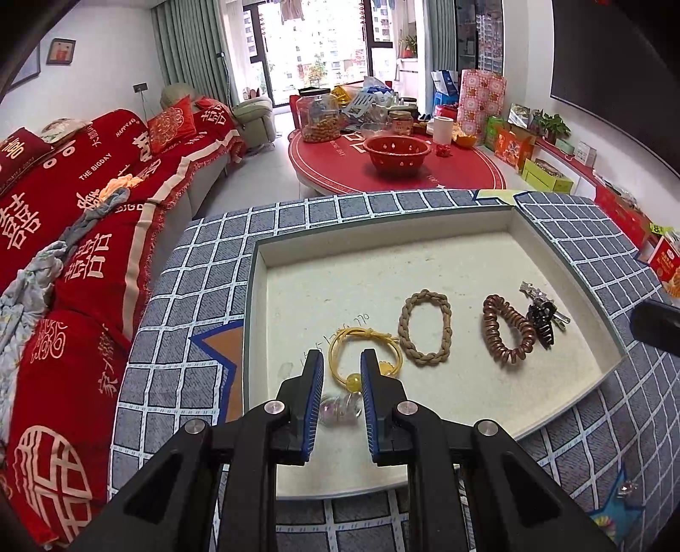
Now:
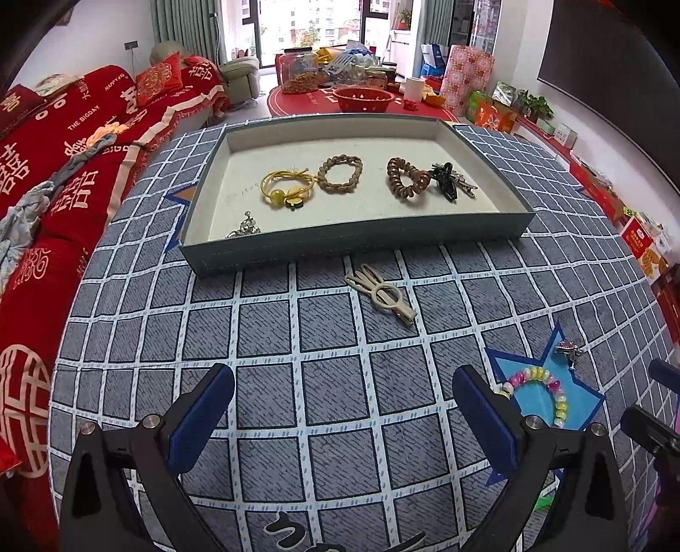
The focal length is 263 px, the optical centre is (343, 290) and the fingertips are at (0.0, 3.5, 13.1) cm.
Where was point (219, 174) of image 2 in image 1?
[261, 319]
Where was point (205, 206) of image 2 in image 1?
[255, 386]
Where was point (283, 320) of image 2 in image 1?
[388, 544]
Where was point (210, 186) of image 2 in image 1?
[256, 349]
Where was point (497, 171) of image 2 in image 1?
[589, 293]
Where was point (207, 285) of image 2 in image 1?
[288, 506]
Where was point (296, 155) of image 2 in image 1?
[357, 281]
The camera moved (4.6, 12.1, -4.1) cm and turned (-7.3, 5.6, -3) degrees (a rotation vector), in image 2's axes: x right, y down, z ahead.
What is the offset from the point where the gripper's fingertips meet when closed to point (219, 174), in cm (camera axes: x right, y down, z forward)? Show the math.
Match in image 1: (261, 319)
Lens distortion: too large to triangulate
Depth ≈ 23.9 cm
Right of the camera ≈ -13.2 cm
Down from the camera ≈ -12.4 cm
From the fingertips = (right, down, depth) - fingertips = (-13.2, -12.4, 23.9) - (0.0, 3.5, 13.1) = (-13.2, -15.9, 10.8) cm
If I closed now, would that point be between the fingertips? no
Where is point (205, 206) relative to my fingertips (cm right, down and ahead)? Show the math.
Match in image 1: (255, 386)
Lens distortion: too large to triangulate
Depth ≈ 19.9 cm
Right of the camera ≈ -12.1 cm
Down from the camera ≈ -7.4 cm
From the fingertips = (right, down, depth) - fingertips = (-12.1, -7.4, 19.9) - (0.0, 3.5, 13.1) = (-12.1, -10.9, 6.8) cm
If I closed now, would that point be between the fingertips? no
